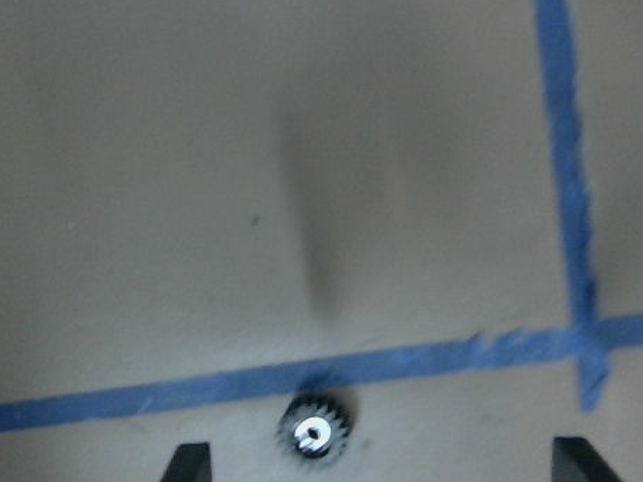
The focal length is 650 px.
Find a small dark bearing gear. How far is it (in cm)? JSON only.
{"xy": [314, 428], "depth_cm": 20.9}
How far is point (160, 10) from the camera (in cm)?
19.6
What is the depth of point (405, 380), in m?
0.203
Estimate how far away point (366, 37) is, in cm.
19.0
